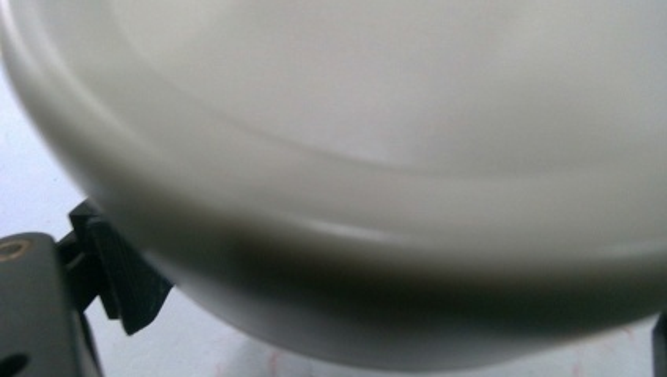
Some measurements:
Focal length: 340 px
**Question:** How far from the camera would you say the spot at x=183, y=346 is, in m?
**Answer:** I'd estimate 0.145 meters.

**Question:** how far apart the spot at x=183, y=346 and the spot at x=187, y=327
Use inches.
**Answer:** Around 0.3 inches.

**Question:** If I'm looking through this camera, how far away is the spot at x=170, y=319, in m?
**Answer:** Depth: 0.151 meters.

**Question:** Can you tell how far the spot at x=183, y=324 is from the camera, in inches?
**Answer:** 5.9 inches or so.

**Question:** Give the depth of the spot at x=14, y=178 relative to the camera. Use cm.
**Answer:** About 18.8 centimeters.

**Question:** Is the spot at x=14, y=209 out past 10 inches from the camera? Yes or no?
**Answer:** No

